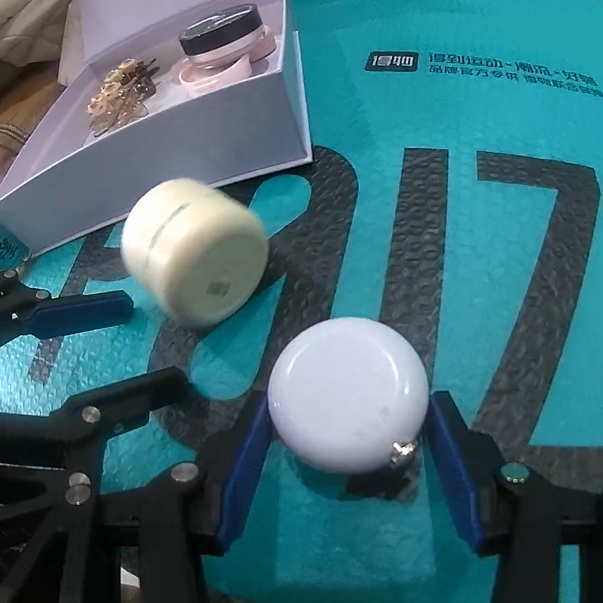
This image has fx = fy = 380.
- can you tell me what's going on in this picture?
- a black gripper with blue pads is around a round white object over a teal printed surface, with a cream-colored container and an open box of small items nearby.
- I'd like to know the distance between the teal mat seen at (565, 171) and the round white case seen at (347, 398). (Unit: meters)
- That's roughly 0.172 m.
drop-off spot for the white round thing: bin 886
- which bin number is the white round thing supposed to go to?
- bin 886
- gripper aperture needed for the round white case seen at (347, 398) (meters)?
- About 0.049 m across.
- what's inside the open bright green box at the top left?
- the box is pale lavender, not bright green; it holds a gold ornate piece and a pink container with a black lid.
